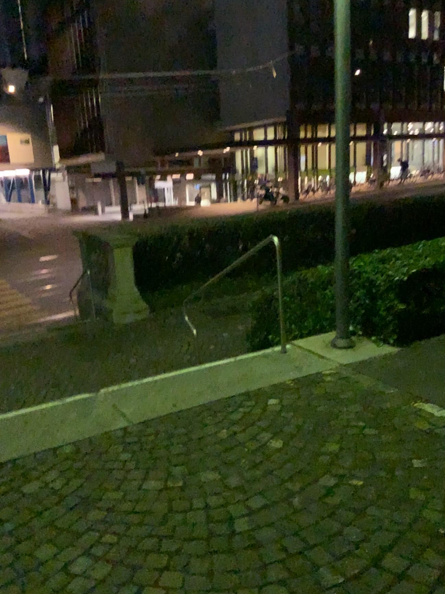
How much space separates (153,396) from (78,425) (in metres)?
0.57

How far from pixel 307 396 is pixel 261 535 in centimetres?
146

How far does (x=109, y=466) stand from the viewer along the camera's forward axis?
2.86 meters

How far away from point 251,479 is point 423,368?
73.9 inches

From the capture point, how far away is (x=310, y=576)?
6.53 feet

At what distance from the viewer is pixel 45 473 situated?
9.28 feet

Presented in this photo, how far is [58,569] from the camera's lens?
2123mm

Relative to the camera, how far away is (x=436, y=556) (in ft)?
6.69

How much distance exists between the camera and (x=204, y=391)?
380cm

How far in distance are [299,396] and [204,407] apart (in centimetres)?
63

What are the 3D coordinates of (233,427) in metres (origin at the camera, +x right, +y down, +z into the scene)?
(0.06, 0.77, 3.23)

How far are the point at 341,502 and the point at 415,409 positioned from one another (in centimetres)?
109

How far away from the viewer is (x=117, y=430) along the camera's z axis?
3.30 m

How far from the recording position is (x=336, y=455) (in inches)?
111

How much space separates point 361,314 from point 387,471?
2.43 meters

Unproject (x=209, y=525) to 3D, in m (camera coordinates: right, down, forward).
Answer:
(-0.05, 0.96, 2.32)

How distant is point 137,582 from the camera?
6.63 ft

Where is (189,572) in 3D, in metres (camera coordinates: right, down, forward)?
(-0.12, 1.03, 2.06)
